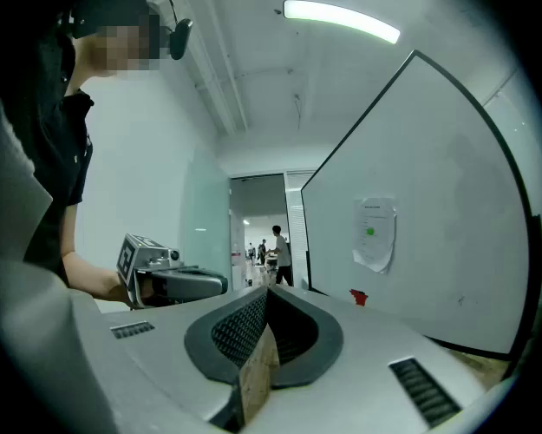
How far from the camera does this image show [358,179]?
0.520m

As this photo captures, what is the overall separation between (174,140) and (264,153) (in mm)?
1454

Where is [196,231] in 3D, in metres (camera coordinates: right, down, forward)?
(-0.811, 0.156, 1.303)

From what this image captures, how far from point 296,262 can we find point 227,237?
1.079 m

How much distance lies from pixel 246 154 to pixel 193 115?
1.071 m

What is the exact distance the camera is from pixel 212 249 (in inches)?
60.40

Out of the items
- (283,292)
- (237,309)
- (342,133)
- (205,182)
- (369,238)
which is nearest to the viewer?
(237,309)

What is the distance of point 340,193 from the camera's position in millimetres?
656

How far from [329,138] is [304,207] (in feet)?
6.437

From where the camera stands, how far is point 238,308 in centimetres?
7.0

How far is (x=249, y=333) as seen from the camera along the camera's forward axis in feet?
0.243

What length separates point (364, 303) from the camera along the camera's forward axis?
449 millimetres

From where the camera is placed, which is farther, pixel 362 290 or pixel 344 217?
pixel 344 217

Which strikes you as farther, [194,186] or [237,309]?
[194,186]

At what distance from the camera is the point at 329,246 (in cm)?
77.1

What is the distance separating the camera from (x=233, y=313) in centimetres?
6.4

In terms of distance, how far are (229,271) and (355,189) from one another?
1891 millimetres

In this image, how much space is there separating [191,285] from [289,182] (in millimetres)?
2072

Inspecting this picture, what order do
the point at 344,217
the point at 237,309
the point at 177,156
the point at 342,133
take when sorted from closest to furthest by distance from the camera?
the point at 237,309
the point at 344,217
the point at 177,156
the point at 342,133

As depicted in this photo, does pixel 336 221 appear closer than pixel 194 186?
Yes

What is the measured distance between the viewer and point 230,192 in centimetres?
211.6

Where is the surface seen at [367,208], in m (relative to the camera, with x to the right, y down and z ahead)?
(0.406, -0.035, 0.481)

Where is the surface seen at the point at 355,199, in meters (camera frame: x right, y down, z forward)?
(0.396, -0.083, 0.546)
